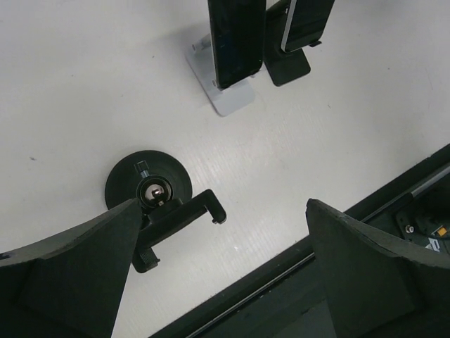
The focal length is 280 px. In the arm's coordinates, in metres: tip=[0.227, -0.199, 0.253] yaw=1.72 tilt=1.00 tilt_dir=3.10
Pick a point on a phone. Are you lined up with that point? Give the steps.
Phone: at (238, 20)
Going straight down, the gripper lands at: (206, 203)
Error right in the image: about 0.052 m
Error up in the image: about 0.195 m
Image right, in the arm's axes = (cos(yaw), sin(yaw)) = (cos(1.72), sin(1.72)) = (-0.149, 0.989)
Image up, in the arm's axes = (-sin(yaw), cos(yaw)) = (-0.989, -0.149)
Move = error right * image right + error up * image up = 0.052 * (-0.149, 0.989) + 0.195 * (-0.989, -0.149) = (-0.201, 0.022) m
Goal = tip + move = (0.227, -0.199) + (-0.201, 0.022) = (0.026, -0.177) m
Distance to move = sqrt((-0.201)^2 + 0.022^2) = 0.202 m
Lined up (within 0.02 m)? 0.202 >= 0.02, so no
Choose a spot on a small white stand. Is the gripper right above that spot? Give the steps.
Small white stand: at (228, 100)
Going straight down, the gripper lands at: (206, 203)
Error right in the image: about 0.075 m
Error up in the image: about 0.147 m
Image right, in the arm's axes = (cos(yaw), sin(yaw)) = (cos(1.72), sin(1.72)) = (-0.149, 0.989)
Image up, in the arm's axes = (-sin(yaw), cos(yaw)) = (-0.989, -0.149)
Move = error right * image right + error up * image up = 0.075 * (-0.149, 0.989) + 0.147 * (-0.989, -0.149) = (-0.157, 0.052) m
Goal = tip + move = (0.227, -0.199) + (-0.157, 0.052) = (0.070, -0.147) m
Distance to move = sqrt((-0.157)^2 + 0.052^2) = 0.165 m
Lined up (within 0.02 m)? 0.165 >= 0.02, so no
